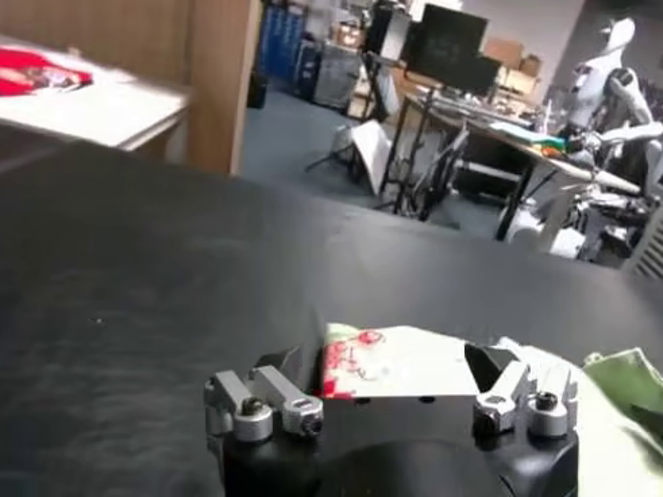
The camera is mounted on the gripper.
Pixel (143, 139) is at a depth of 0.834m.
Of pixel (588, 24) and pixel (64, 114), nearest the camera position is pixel (64, 114).
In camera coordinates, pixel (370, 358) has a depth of 0.303m.
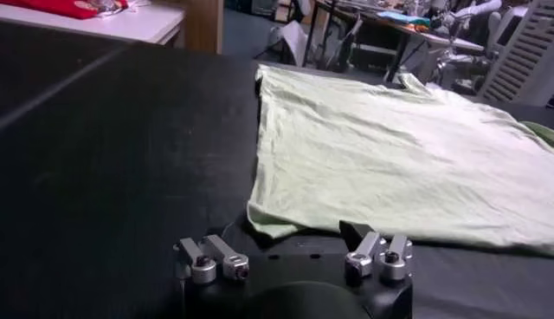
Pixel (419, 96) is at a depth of 0.615m.
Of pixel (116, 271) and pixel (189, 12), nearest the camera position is pixel (116, 271).
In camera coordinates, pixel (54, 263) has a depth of 0.193m.
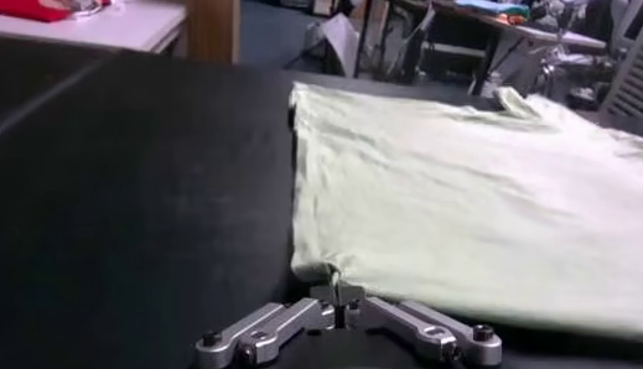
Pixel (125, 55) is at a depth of 0.620m.
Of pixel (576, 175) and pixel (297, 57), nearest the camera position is pixel (576, 175).
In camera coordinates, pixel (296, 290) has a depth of 0.277m.
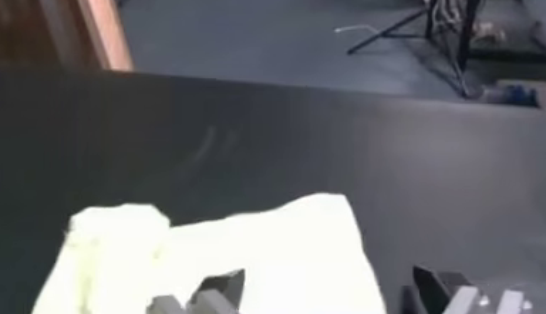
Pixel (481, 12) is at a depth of 2.593m.
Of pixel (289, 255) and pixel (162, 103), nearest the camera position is pixel (289, 255).
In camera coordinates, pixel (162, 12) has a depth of 2.857m.
